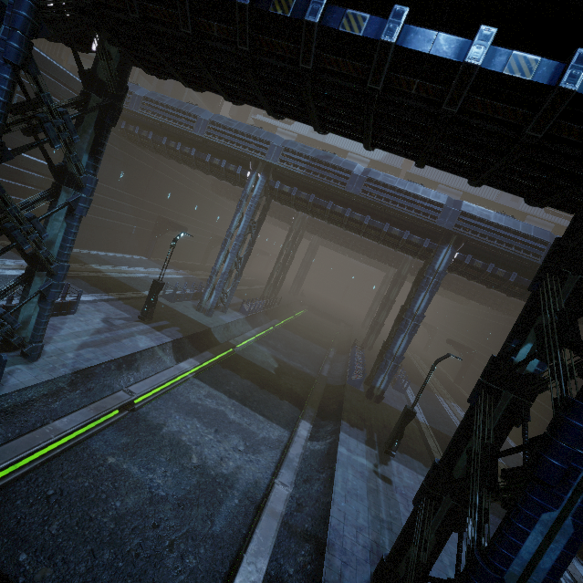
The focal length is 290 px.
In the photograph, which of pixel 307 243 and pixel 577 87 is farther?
pixel 307 243

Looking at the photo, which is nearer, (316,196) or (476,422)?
(476,422)

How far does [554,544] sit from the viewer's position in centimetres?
441

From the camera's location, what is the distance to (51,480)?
25.7 ft

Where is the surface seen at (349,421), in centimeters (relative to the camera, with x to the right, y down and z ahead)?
(313, 696, 1561)

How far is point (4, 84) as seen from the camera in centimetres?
656

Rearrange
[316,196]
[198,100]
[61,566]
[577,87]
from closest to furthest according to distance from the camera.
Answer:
[577,87] → [61,566] → [316,196] → [198,100]

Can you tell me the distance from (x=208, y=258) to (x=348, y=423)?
36.8m

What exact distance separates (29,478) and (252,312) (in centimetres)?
2087

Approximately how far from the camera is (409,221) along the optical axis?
18.5m

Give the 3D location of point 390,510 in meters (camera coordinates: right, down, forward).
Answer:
(3.58, 7.86, 10.50)

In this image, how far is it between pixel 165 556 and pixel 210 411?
6.28 meters

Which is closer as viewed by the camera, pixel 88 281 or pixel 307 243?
pixel 88 281

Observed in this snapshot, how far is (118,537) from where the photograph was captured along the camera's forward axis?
23.7ft

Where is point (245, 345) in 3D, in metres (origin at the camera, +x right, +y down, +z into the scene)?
(-3.51, 4.15, 22.54)

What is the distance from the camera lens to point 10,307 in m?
11.5

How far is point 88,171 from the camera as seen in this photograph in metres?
9.19

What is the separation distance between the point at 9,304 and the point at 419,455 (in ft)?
65.2

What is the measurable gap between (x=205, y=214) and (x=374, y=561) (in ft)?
130

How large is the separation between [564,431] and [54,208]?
12.8 metres

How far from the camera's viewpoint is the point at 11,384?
29.1 feet

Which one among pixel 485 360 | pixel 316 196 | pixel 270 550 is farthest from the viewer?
pixel 485 360

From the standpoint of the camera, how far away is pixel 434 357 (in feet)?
164
